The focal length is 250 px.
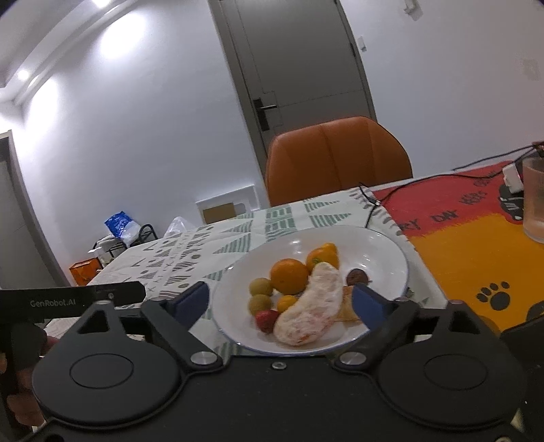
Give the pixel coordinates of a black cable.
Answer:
(375, 205)

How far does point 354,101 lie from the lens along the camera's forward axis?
1583mm

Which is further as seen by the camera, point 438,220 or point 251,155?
point 251,155

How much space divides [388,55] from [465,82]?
63.6 cm

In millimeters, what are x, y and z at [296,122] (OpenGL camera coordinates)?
(118, 702, -1657)

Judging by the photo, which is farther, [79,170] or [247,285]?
[79,170]

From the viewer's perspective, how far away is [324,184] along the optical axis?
32.48 inches

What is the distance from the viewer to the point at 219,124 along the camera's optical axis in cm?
166.6

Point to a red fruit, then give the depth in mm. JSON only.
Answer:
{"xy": [265, 320], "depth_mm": 234}

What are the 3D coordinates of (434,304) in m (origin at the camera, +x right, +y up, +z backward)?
(0.147, -0.076, -0.200)

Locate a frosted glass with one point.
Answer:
(534,201)

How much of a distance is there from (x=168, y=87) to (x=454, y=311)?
200.7 cm

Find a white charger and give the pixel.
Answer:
(512, 177)

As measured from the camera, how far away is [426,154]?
3.625 ft

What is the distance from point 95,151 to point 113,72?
702 millimetres

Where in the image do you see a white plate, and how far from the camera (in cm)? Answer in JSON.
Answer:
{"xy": [391, 252], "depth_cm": 25.5}

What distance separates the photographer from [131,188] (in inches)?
72.52

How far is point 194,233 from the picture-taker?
0.600m

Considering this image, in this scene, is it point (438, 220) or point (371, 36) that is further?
point (371, 36)

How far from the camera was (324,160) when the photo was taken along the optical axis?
82.5 cm

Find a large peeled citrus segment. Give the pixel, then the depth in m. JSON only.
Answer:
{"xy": [313, 306], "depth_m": 0.221}

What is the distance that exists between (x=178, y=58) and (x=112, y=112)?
0.704 metres

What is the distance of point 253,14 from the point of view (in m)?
1.342
